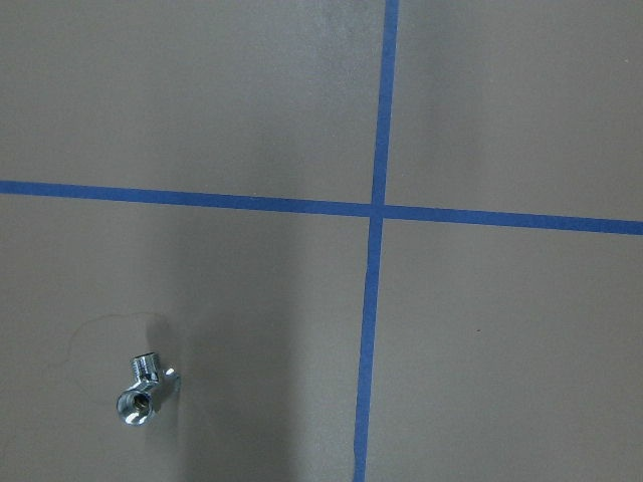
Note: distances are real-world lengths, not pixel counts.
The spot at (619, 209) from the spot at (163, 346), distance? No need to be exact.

36 centimetres

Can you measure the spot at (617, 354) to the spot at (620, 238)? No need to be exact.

9 centimetres

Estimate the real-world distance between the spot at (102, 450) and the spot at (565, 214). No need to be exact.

40 centimetres

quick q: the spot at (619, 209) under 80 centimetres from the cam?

yes

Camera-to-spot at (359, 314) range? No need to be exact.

35 centimetres

